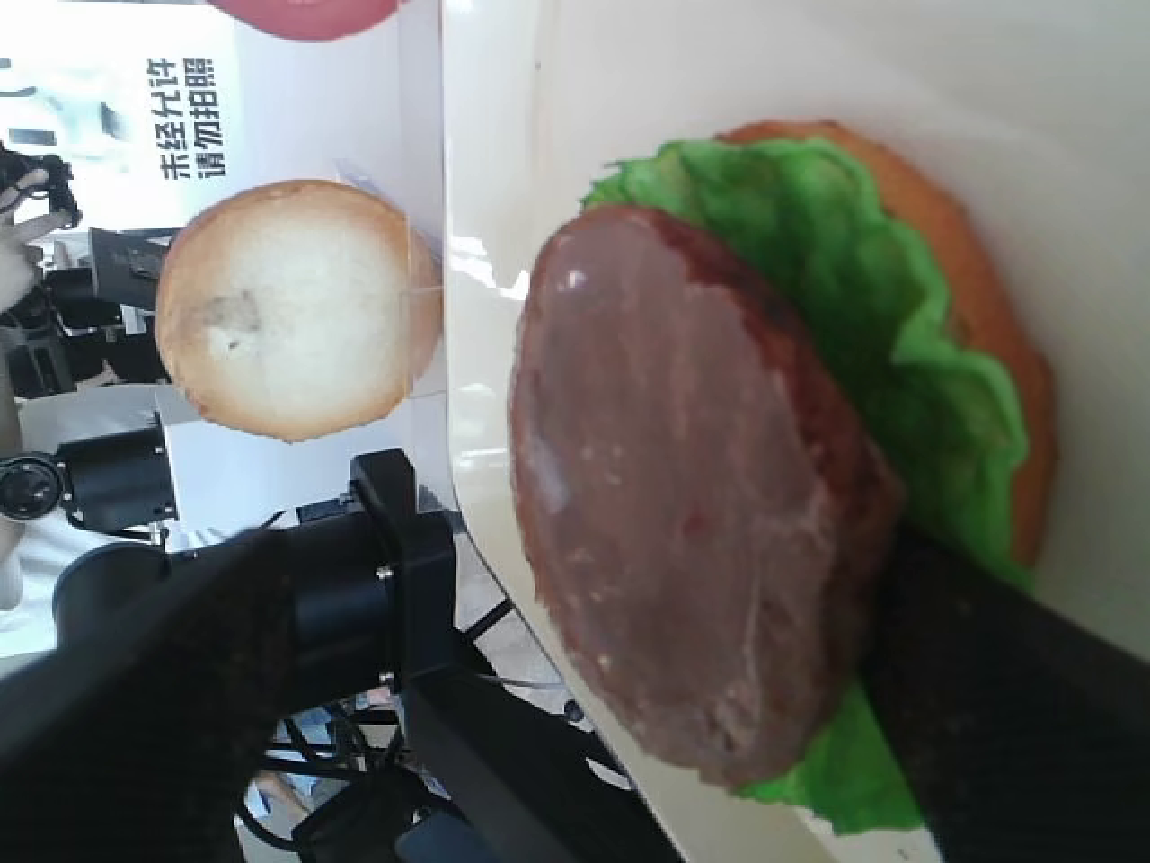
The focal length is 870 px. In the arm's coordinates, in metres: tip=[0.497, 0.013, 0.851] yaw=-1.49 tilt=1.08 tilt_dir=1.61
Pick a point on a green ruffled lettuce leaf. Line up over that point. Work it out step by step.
Green ruffled lettuce leaf: pixel (793, 205)
Where the gripper would land: (658, 560)
Gap right in the picture ≈ -0.008 m, after correcting for the viewing angle (in raw pixels, the point is right of the landing spot)
Gap up in the picture ≈ 0.049 m
Picture right, in the arm's axes = (cos(yaw), sin(yaw)) = (cos(-1.49), sin(-1.49)) = (0.081, -0.997)
Picture up, in the arm's axes = (-sin(yaw), cos(yaw)) = (0.997, 0.081)
Move = gap right × picture right + gap up × picture up = -0.008 × (0.081, -0.997) + 0.049 × (0.997, 0.081) = (0.048, 0.012) m
Goal = tip + move = (0.497, 0.013) + (0.048, 0.012) = (0.545, 0.025) m
Distance to move = √(0.048² + 0.012²) = 0.049 m
Lined up to begin with (within 0.02 m)? 0.049 ≥ 0.02, so no
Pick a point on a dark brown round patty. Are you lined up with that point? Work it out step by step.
Dark brown round patty: pixel (708, 502)
Where the gripper would land: (658, 560)
Gap right in the picture ≈ 0.009 m
Gap up in the picture ≈ 0.013 m
Picture right, in the arm's axes = (cos(yaw), sin(yaw)) = (cos(-1.49), sin(-1.49)) = (0.081, -0.997)
Picture up, in the arm's axes = (-sin(yaw), cos(yaw)) = (0.997, 0.081)
Move = gap right × picture right + gap up × picture up = 0.009 × (0.081, -0.997) + 0.013 × (0.997, 0.081) = (0.014, -0.008) m
Goal = tip + move = (0.497, 0.013) + (0.014, -0.008) = (0.511, 0.005) m
Distance to move = √(0.014² + (-0.008)²) = 0.016 m
Lined up (within 0.02 m)? 0.016 < 0.02, so yes
